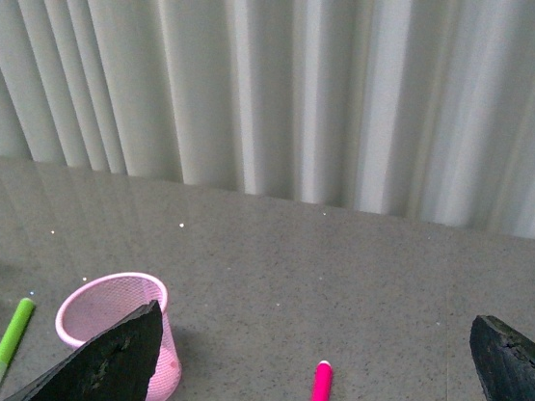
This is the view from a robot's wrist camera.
Input: Is there more horizontal room between the green marker located at x=11, y=339 and the right edge of the photo than between it and the left edge?
[A] no
[B] yes
Output: [B] yes
Input: Suppose the green marker located at x=11, y=339 gets flicked horizontally so it crosses the whole picture before leaving. Does it go right or left?
[A] right
[B] left
Output: [A] right
